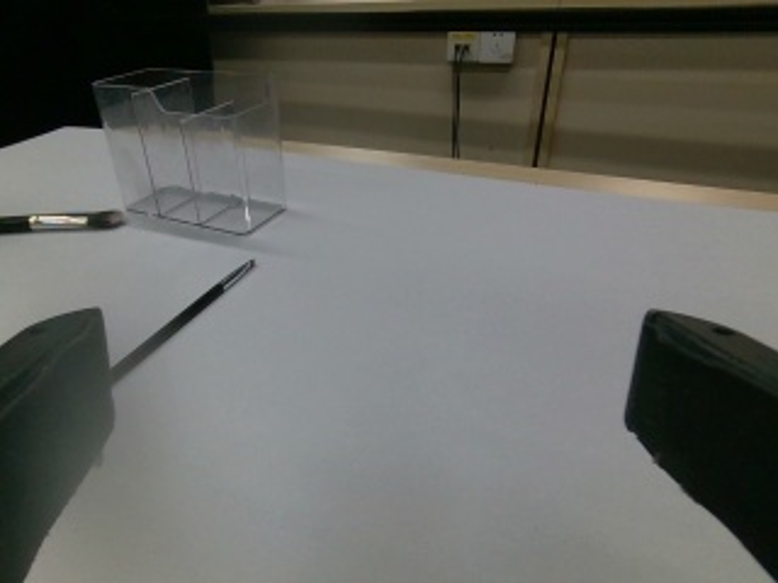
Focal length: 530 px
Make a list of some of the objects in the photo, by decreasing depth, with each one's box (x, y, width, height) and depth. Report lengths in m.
1. white power outlet: [447, 32, 68, 31], 1.389 m
2. clear plastic organizer: [92, 68, 192, 165], 0.357 m

